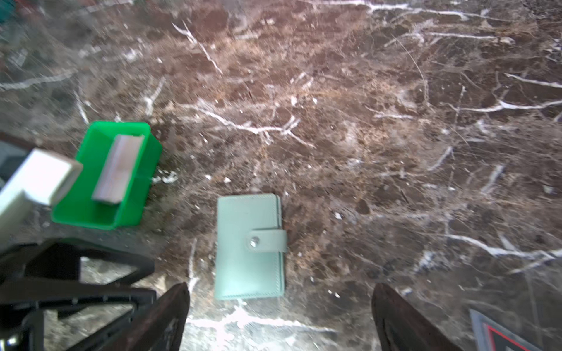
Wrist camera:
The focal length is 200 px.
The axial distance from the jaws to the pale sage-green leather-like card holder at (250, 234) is 117 mm.
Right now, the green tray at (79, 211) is 310 mm from the gripper tips.
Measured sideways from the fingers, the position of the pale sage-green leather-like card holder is 30 mm to the left.
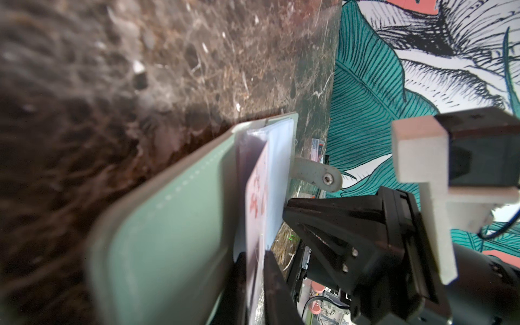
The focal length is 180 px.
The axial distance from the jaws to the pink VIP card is 21 mm.
